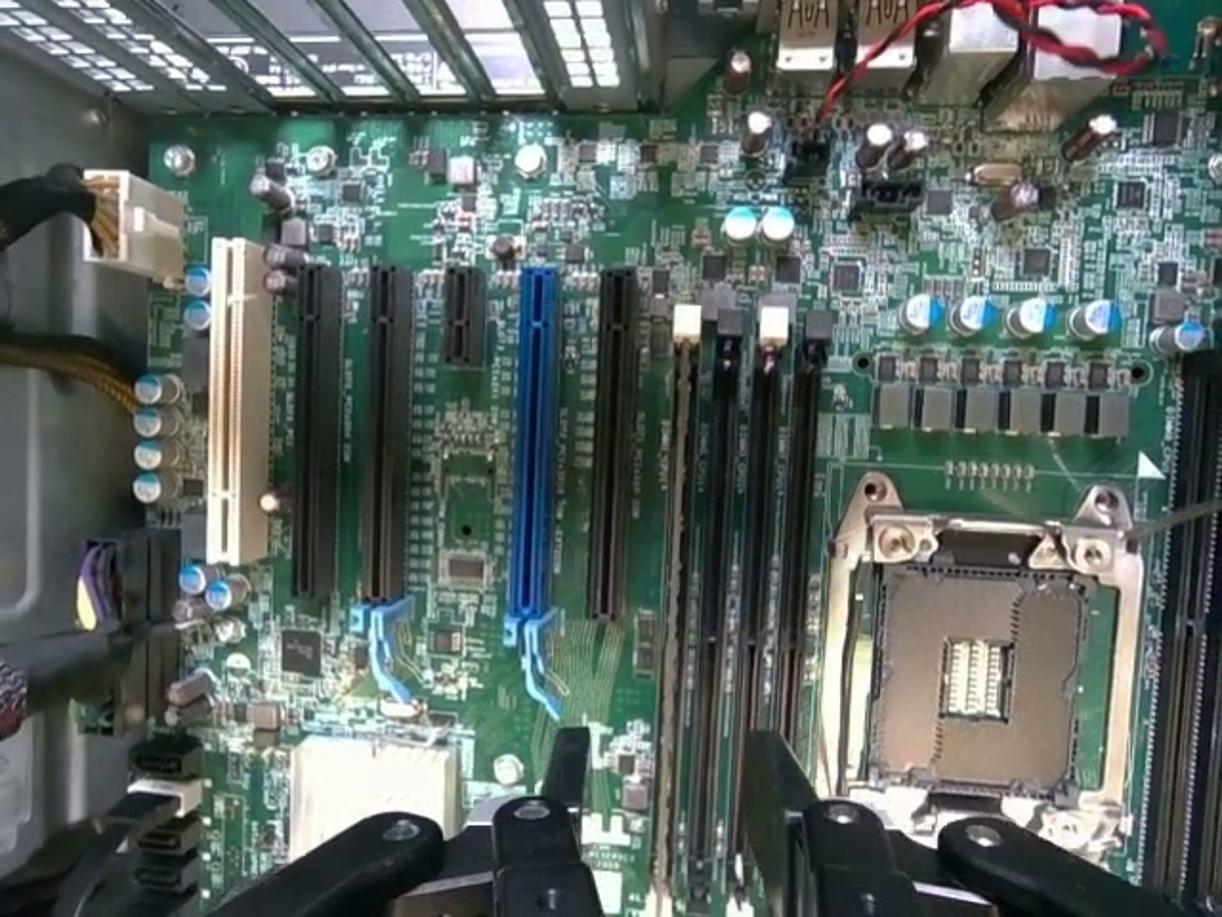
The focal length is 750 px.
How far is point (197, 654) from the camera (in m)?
0.22
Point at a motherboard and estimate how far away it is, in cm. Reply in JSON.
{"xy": [480, 497], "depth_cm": 20.6}
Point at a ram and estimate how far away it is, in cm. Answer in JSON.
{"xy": [674, 612], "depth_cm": 19.9}
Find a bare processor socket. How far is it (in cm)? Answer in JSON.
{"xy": [984, 669], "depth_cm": 19.2}
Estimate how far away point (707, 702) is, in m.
0.20
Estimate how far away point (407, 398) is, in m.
0.20
